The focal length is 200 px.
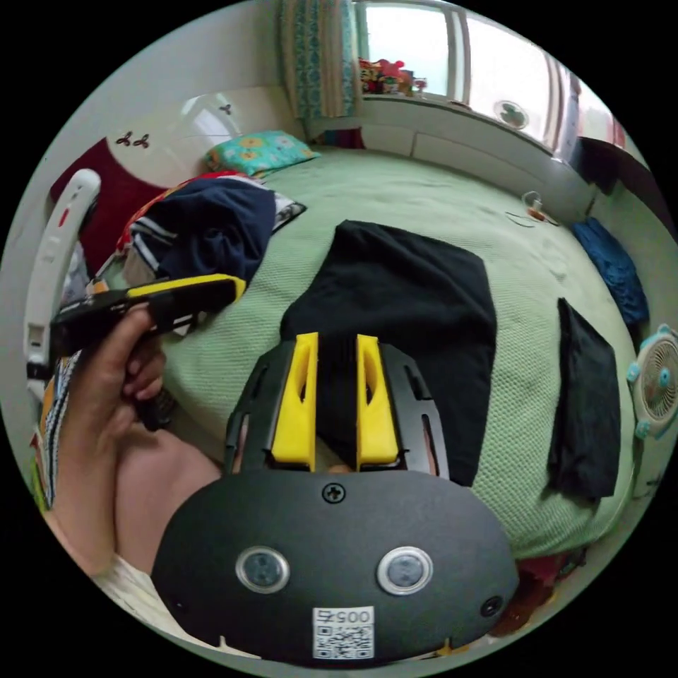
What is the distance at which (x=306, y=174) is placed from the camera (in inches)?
26.23

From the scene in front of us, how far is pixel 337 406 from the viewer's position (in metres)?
0.213

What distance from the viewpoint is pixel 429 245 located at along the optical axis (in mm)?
322

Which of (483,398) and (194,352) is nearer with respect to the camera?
(483,398)

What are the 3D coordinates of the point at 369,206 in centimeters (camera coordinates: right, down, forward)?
(7.3, -35.4, 44.3)

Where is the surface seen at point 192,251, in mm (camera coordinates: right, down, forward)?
(-261, -159, 266)

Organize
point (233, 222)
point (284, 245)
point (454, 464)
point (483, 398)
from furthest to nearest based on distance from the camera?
point (284, 245)
point (233, 222)
point (483, 398)
point (454, 464)

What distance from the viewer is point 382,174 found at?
2.088ft

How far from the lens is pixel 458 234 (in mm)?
374

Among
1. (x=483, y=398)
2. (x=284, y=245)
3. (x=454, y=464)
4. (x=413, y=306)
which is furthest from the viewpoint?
(x=284, y=245)

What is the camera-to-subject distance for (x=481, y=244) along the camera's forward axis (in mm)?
360

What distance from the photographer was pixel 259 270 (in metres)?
0.339

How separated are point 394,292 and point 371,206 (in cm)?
33.0

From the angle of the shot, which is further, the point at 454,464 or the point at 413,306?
the point at 413,306

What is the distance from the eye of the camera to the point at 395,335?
237 millimetres

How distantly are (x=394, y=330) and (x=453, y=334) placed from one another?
0.080 metres

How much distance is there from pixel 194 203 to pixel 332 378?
1.291 ft

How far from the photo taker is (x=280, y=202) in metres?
0.384

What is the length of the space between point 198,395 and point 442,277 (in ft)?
1.368

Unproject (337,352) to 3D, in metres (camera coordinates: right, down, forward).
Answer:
(-0.005, 0.012, 0.240)

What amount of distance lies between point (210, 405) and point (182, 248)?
11.15 inches

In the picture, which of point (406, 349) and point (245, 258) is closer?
point (406, 349)

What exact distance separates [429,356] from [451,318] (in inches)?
2.50
